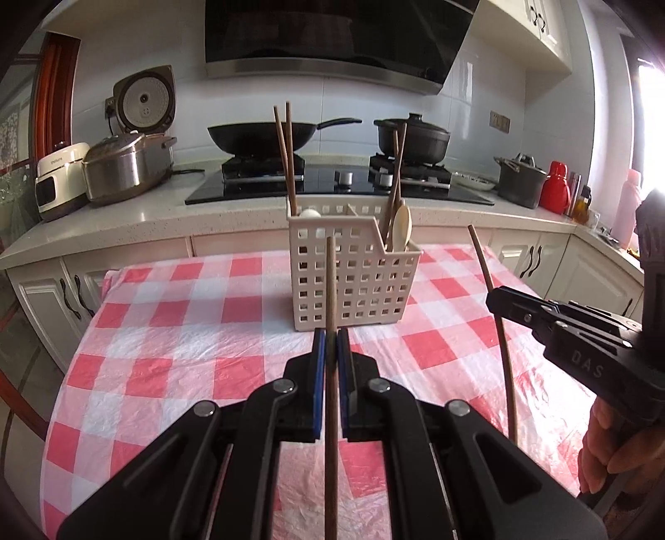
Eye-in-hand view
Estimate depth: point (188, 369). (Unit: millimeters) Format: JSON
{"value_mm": 239}
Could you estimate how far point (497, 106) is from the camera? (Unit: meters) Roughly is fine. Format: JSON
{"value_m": 0.95}
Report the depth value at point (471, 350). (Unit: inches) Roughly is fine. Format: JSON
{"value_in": 11}
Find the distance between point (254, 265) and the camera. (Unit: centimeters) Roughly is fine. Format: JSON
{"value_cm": 44}
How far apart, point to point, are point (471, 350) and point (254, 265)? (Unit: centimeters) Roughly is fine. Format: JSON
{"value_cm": 37}
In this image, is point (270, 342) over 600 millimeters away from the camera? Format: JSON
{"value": false}
